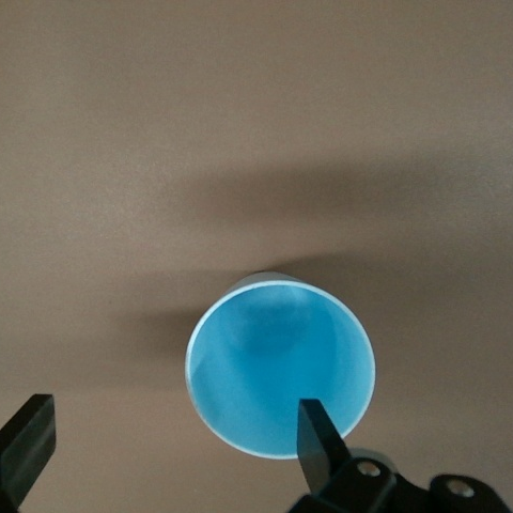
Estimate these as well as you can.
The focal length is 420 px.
**For the cup seen at (x=279, y=342), what's the left/right correction for the gripper?**
0.055 metres right

**From the gripper's perspective, how far above or below its aim is the cup seen at (x=279, y=342)?**
0.007 metres up

**What's the distance to the cup seen at (x=279, y=342) from the camera position?**
0.246 metres

